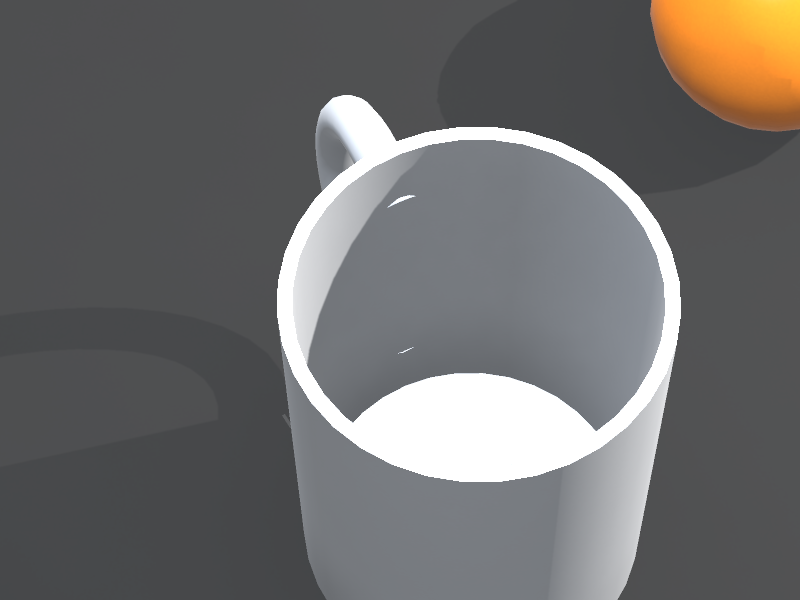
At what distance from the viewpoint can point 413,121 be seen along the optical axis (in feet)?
1.99

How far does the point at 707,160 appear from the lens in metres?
0.60

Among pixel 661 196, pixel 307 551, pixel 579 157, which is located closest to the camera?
pixel 579 157

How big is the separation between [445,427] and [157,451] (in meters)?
0.07

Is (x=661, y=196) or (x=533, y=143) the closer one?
(x=533, y=143)

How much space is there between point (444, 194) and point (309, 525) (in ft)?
0.27

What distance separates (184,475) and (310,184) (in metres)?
0.09

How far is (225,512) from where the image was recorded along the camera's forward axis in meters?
0.56

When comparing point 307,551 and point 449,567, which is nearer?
point 449,567

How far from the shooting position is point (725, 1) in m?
0.56

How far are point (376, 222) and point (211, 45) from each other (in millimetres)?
142

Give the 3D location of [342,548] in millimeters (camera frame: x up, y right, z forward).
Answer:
(-52, -12, 501)

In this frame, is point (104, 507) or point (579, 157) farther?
point (104, 507)

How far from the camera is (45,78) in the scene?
615mm

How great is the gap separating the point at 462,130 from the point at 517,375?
0.337 feet

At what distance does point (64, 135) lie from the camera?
607mm

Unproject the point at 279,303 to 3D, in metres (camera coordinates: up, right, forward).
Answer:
(-0.001, -0.023, 0.460)

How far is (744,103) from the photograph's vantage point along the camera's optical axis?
57.4 centimetres

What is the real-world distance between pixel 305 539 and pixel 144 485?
0.137ft

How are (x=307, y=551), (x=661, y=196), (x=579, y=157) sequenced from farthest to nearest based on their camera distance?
1. (x=661, y=196)
2. (x=307, y=551)
3. (x=579, y=157)

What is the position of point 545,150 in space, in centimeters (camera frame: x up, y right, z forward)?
(3.0, 2.9, 47.6)

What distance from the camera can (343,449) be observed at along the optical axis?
0.45 metres

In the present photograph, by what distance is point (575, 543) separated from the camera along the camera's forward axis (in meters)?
0.48
